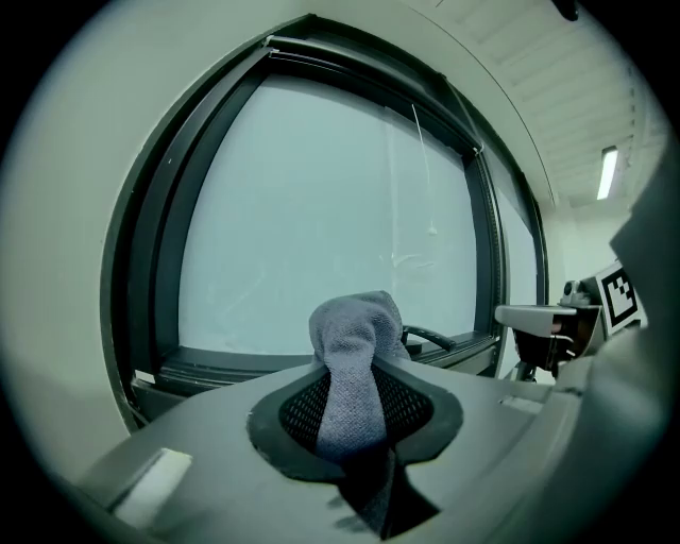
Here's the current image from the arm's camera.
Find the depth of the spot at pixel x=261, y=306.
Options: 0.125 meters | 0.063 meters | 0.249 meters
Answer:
0.249 meters
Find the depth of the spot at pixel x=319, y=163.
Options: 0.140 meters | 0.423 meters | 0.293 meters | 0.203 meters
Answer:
0.293 meters
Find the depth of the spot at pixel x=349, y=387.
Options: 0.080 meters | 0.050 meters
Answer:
0.080 meters
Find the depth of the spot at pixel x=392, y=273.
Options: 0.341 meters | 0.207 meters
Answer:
0.341 meters
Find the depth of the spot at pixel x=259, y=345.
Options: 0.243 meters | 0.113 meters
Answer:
0.243 meters
